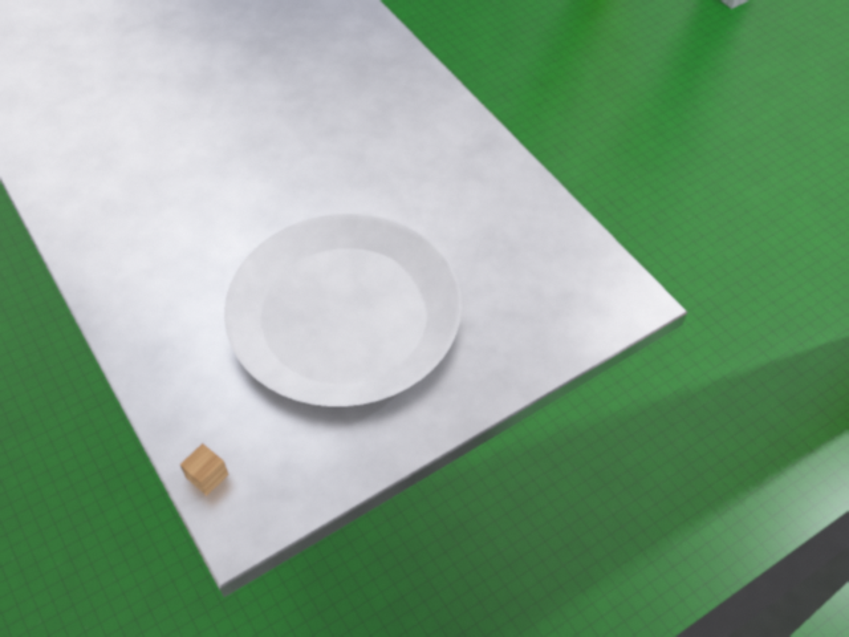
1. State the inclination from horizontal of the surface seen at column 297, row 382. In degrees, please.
27
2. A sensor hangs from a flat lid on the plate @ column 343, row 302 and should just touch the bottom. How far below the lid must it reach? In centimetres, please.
2
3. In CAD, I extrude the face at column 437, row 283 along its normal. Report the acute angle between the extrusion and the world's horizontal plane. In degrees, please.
62
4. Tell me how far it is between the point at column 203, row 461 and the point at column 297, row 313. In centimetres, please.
22
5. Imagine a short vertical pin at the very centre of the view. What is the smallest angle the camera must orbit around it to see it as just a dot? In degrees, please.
35
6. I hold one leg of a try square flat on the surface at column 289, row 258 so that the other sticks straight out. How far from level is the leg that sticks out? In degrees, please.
64
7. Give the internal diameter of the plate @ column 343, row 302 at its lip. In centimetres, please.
26
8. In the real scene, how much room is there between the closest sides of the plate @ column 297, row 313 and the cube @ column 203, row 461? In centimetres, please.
9
